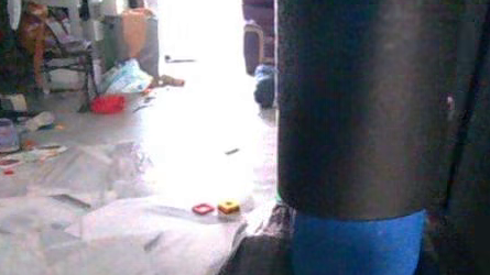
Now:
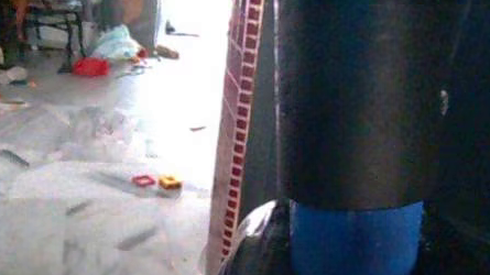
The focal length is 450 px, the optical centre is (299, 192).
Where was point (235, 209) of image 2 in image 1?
hidden
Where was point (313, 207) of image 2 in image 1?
on the gripper
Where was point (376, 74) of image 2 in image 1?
on the gripper
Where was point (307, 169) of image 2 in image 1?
on the gripper
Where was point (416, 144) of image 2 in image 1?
on the gripper
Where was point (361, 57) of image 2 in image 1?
on the gripper
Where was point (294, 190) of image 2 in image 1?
on the gripper
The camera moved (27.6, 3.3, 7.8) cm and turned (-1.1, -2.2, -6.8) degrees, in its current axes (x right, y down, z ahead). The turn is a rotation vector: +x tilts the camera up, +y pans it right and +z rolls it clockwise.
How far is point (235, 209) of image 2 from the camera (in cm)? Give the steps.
Same point in image 1: hidden, so can't triangulate
Depth by eye: about 69.4 cm
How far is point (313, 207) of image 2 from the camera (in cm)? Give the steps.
Same point in image 1: it moves with the camera, so can't triangulate
Depth by eye: about 6.3 cm
